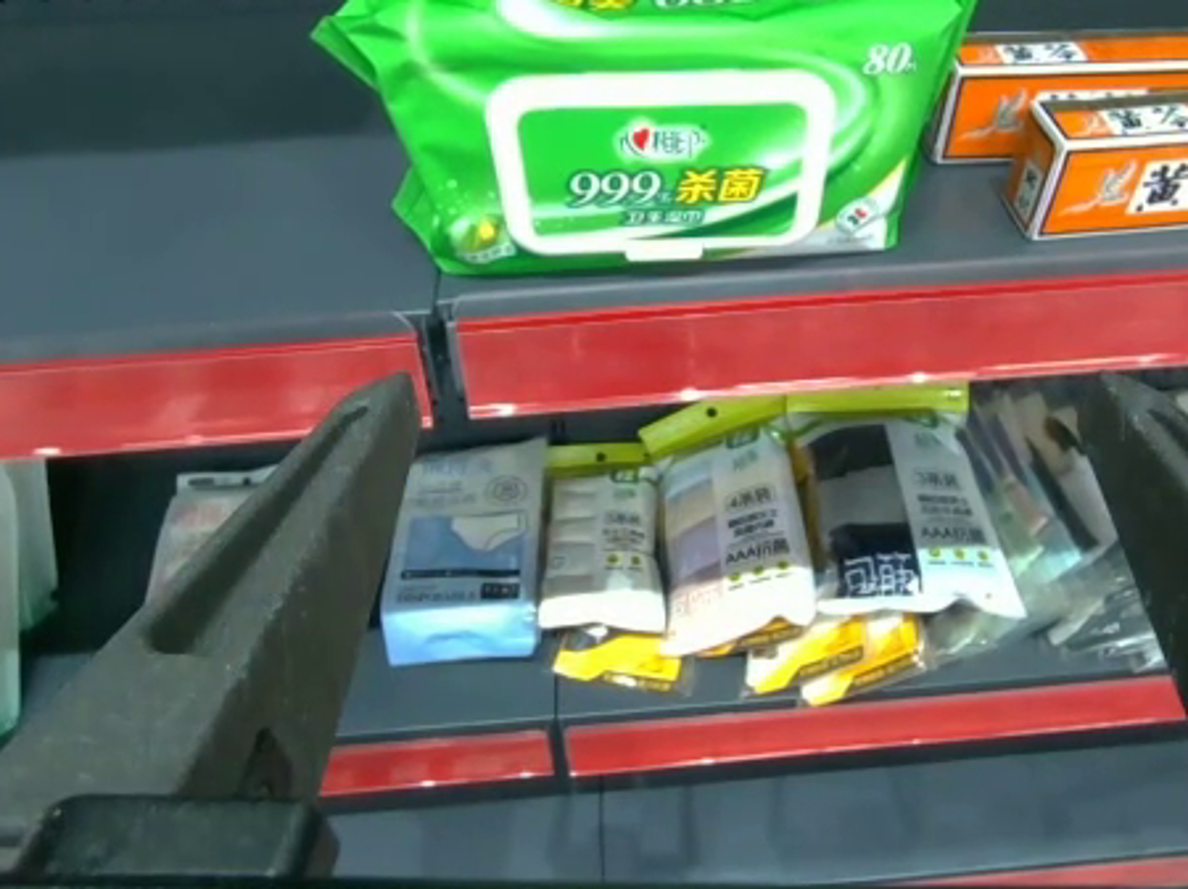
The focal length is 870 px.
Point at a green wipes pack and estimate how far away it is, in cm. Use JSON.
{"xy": [656, 104], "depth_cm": 27.8}
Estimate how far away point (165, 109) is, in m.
0.45
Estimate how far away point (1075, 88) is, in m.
0.37
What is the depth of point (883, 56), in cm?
27.8
